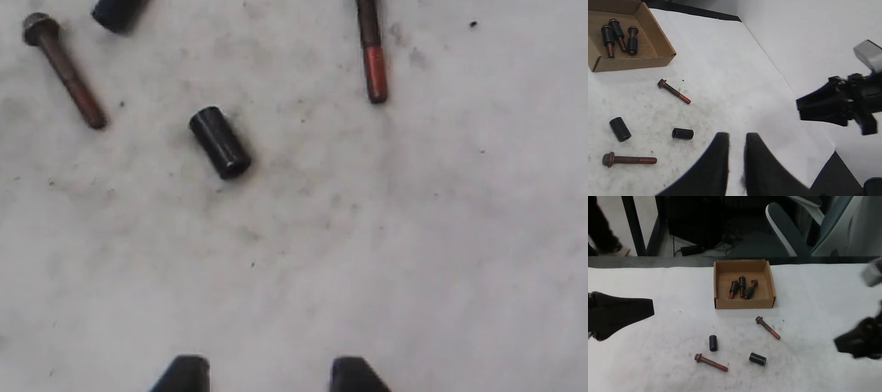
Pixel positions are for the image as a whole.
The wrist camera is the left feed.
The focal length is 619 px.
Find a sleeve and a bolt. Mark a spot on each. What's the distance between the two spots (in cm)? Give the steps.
Sleeve: pixel (219, 142), depth ~ 30.2 cm
Bolt: pixel (369, 30), depth ~ 30.9 cm
Offset across the image ~ 9.3 cm
Depth offset = 30.9 - 30.2 = 0.7 cm
Total distance = sqrt(offset across the image**2 + depth offset**2) = sqrt(9.3**2 + 0.7**2) = 9.3 cm
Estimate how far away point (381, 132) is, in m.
0.30
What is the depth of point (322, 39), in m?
0.32
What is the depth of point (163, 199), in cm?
31.6
